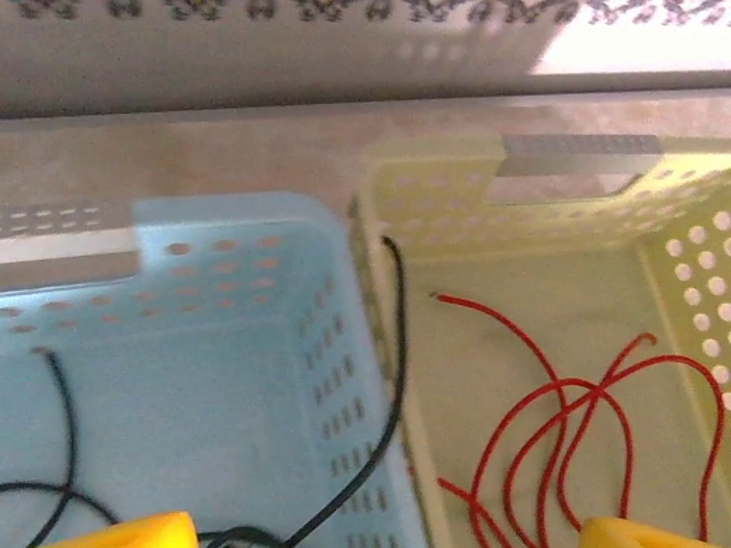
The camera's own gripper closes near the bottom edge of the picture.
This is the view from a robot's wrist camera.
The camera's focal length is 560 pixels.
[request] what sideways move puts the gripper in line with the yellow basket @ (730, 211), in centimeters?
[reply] 17.4 to the right
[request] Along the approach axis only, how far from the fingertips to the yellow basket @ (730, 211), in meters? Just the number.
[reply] 0.210
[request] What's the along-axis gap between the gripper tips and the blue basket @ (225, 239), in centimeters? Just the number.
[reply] 10.9
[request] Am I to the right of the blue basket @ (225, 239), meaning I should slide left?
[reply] Yep
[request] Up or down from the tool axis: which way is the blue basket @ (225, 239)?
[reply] up
